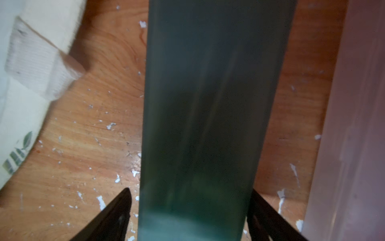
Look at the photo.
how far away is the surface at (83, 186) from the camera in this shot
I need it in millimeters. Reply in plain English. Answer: The z-distance from the camera to the surface at (83, 186) is 124 mm.
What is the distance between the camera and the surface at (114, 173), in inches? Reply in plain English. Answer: The range from the camera to the surface at (114, 173) is 4.6 in.
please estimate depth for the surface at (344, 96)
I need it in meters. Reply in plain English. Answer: The distance between the lens and the surface at (344, 96) is 0.082 m.
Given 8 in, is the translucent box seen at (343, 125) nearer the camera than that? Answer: yes
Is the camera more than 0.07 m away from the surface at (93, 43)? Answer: yes
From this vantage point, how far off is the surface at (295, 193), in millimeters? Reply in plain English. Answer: The distance from the camera to the surface at (295, 193) is 97 mm.
